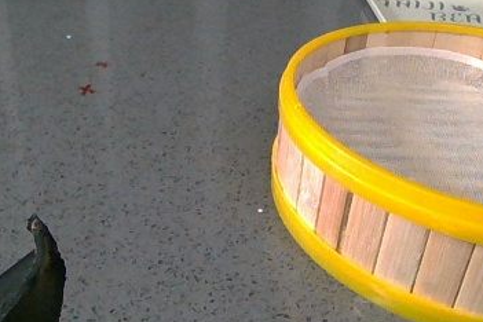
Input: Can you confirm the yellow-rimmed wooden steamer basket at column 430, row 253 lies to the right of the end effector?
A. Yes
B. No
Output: A
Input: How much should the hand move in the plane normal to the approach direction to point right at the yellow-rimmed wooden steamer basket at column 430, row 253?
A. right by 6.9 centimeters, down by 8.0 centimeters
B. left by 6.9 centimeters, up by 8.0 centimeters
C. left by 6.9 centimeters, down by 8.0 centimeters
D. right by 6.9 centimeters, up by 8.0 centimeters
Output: A
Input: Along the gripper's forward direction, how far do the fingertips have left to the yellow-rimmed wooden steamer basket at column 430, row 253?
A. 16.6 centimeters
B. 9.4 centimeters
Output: B
